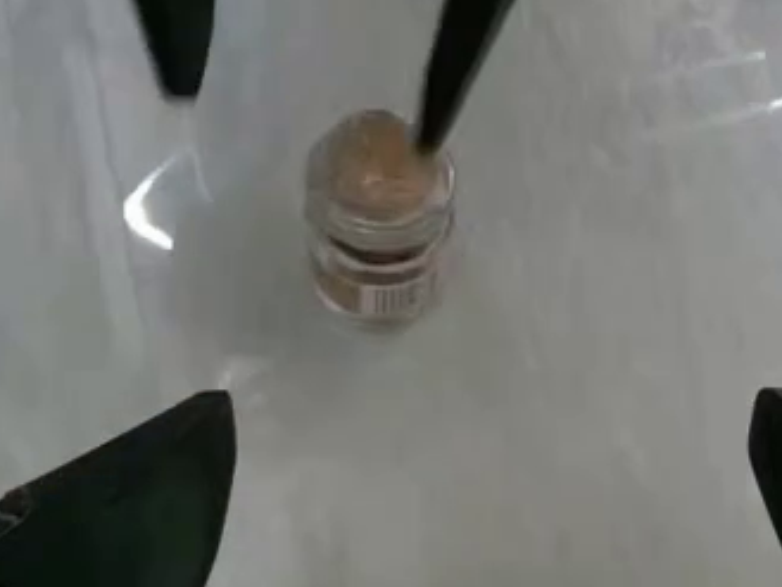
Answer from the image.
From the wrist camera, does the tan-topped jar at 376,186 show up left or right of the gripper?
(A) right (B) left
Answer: (B)
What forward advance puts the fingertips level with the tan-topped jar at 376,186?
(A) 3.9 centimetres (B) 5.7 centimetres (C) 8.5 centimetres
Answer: (C)
